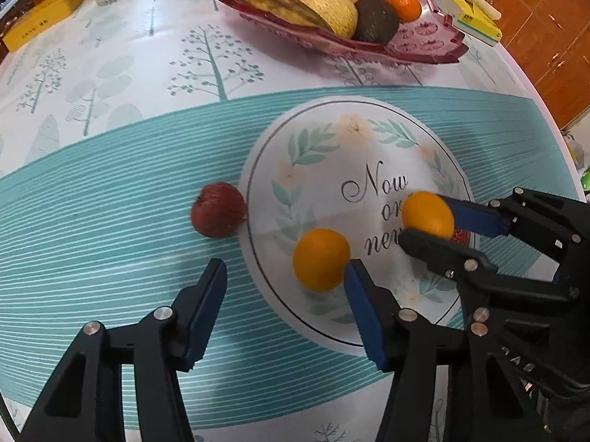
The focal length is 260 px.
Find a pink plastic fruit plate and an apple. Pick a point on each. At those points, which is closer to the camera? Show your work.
Pink plastic fruit plate: pixel (430, 39), depth ≈ 20.2 cm
Apple: pixel (220, 208), depth ≈ 13.2 cm
Comparison: 13.2 < 20.2
Closer to the camera: apple
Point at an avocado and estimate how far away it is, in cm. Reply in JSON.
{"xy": [377, 16], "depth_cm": 18.8}
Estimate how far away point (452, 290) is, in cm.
15.5
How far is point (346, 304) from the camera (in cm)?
14.7
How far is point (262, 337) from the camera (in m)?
0.135
